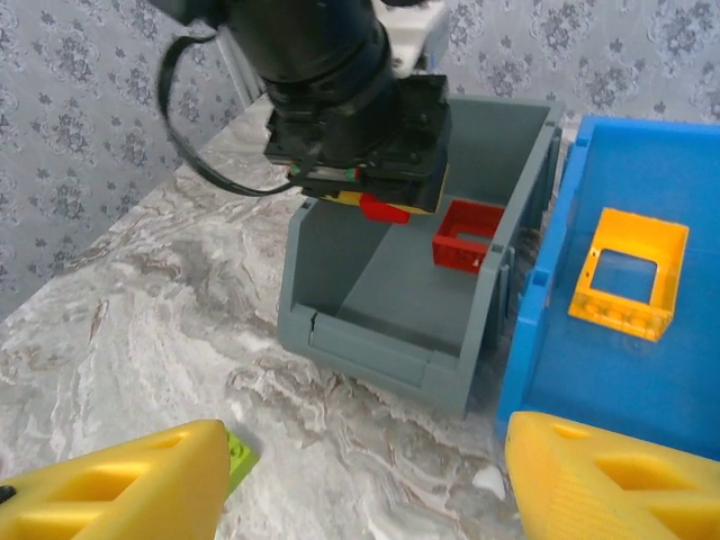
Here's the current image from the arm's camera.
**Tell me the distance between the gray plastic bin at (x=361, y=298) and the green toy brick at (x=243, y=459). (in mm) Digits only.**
166

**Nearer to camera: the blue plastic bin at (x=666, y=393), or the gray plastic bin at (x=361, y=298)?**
blue plastic bin

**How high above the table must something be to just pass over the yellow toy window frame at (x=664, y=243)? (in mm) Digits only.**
36

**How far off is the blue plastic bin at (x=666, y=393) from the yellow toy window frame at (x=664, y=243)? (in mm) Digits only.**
127

